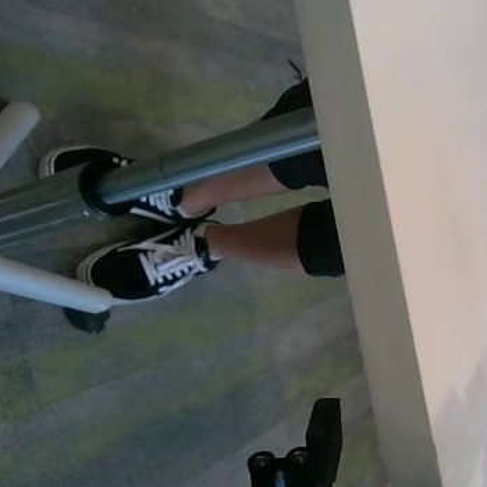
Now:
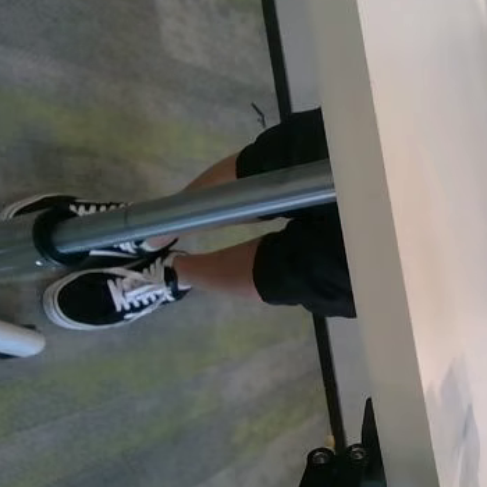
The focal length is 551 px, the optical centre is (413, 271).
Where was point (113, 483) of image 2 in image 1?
[176, 437]
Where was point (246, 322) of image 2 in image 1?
[293, 281]
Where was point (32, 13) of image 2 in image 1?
out of view
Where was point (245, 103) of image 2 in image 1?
[282, 60]
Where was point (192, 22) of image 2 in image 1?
out of view
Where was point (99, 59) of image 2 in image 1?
[136, 19]
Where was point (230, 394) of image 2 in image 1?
[281, 352]
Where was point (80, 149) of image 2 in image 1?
[124, 113]
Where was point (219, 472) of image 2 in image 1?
[274, 426]
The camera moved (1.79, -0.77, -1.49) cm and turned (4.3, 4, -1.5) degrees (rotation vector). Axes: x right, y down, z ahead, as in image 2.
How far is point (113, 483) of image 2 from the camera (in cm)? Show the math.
In image 1: (176, 437)
Lens distortion: small
Without the rotation = (176, 437) rotated by (-4.3, -4, 1.5) degrees = (117, 483)
Disparity in x = 117 - 113 = 4 px, too small to triangulate
Estimated depth ≈ 96.6 cm
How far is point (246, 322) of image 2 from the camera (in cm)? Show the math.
In image 1: (293, 281)
Lens distortion: small
Without the rotation = (293, 281) rotated by (-4.3, -4, 1.5) degrees = (251, 319)
Disparity in x = 251 - 246 = 5 px, too small to triangulate
Estimated depth ≈ 135.1 cm
